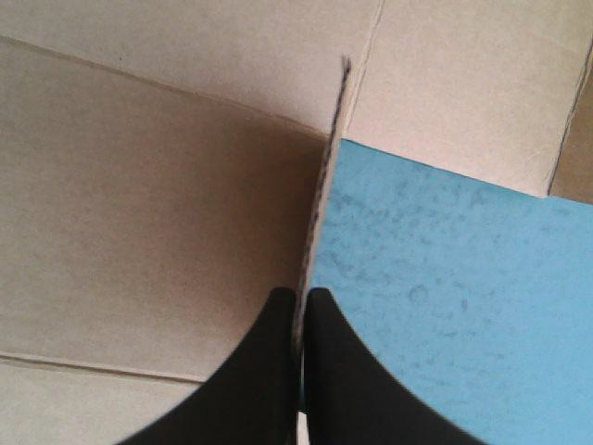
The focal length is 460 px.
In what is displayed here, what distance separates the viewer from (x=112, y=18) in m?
0.147

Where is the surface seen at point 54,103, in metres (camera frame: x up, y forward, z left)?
(0.031, 0.146, 0.076)

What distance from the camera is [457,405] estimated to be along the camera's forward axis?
0.698ft

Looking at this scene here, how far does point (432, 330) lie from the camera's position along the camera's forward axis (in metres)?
0.203

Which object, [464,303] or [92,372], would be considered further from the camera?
[464,303]

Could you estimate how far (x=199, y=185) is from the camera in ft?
0.534

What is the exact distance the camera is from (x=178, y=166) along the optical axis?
6.29 inches

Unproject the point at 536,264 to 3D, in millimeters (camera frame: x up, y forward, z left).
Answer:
(-30, 215, -112)

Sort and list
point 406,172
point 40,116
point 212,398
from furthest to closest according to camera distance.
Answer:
point 406,172
point 40,116
point 212,398

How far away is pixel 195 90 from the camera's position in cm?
15.8

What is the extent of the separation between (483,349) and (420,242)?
6.3 cm

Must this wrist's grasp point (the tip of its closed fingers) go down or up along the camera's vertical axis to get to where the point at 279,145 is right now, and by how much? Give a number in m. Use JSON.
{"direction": "up", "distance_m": 0.053}

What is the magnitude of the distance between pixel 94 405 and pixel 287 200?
0.101 meters

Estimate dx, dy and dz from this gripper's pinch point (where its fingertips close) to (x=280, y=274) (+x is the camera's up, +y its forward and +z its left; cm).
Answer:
(0.4, 5.4, 0.7)

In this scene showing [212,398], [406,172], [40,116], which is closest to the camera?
[212,398]

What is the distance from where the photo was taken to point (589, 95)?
208 mm

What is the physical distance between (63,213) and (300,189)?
0.082m

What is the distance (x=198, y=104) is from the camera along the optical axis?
159mm

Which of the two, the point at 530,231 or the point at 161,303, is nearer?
the point at 161,303

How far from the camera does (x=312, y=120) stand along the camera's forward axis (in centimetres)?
17.2

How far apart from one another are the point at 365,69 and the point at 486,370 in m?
0.148

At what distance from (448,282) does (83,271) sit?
147mm

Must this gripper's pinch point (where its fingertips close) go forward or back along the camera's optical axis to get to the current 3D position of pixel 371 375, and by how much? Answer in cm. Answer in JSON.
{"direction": "back", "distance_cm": 4.3}

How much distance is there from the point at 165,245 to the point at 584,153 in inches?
7.37

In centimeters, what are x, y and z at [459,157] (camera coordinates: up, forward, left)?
(1.9, 19.4, -6.9)

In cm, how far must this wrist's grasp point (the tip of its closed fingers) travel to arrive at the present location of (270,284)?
5.5

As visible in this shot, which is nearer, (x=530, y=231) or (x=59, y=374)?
(x=59, y=374)
